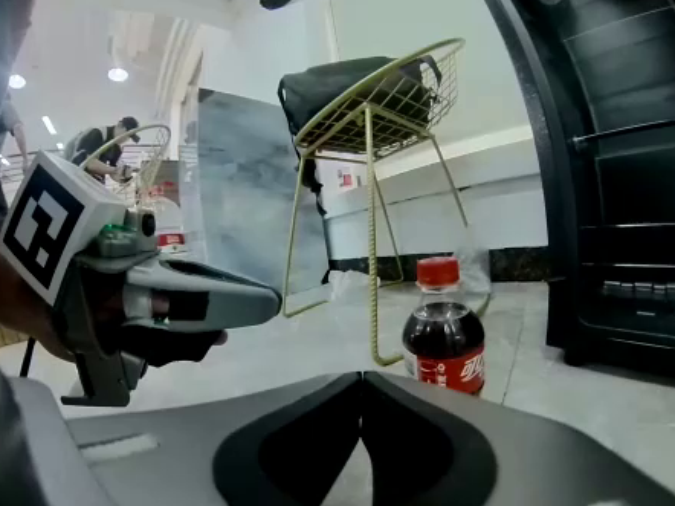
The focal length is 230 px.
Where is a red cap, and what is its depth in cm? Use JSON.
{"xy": [437, 271], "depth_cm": 14.6}
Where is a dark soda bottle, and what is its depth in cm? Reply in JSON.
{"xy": [445, 334], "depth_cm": 13.8}
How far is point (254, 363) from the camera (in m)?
0.356
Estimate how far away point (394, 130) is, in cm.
50.8
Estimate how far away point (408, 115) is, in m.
0.455
